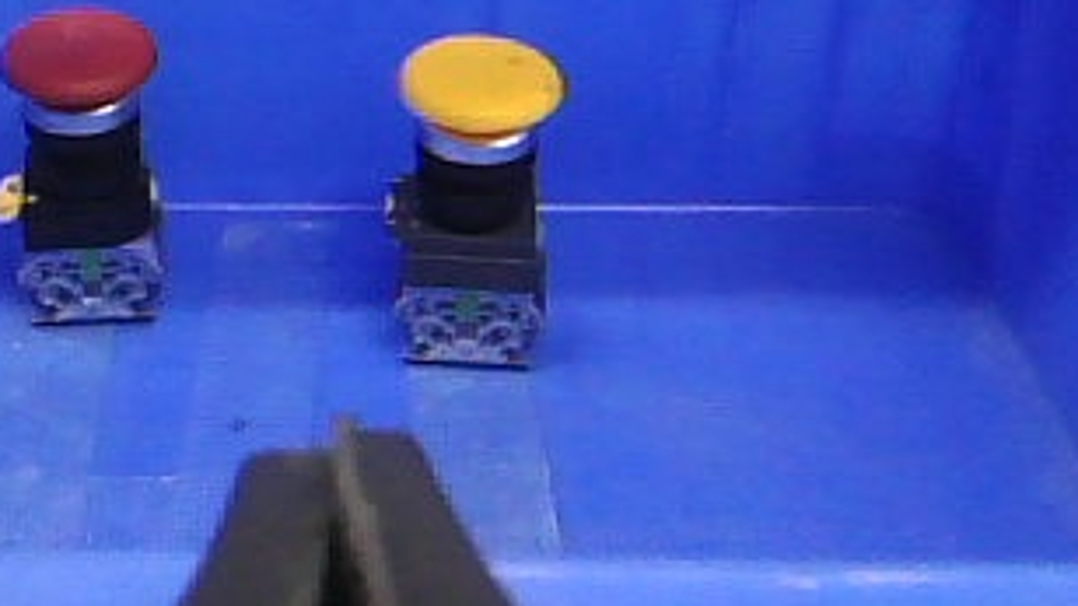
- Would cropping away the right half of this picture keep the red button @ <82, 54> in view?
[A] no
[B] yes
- B
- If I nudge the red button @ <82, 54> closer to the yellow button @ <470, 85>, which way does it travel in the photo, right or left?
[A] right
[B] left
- A
